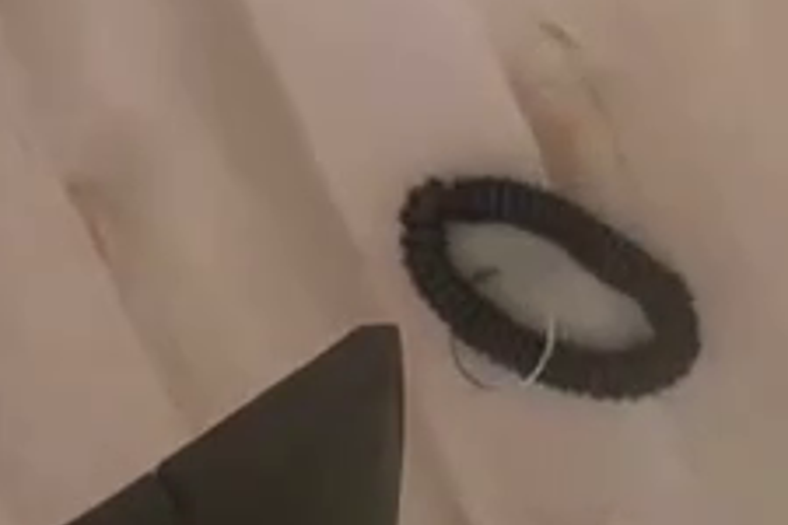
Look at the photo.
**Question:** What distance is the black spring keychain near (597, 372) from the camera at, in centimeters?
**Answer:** 24 centimeters or so.

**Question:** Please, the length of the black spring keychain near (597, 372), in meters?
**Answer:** Roughly 0.07 meters.

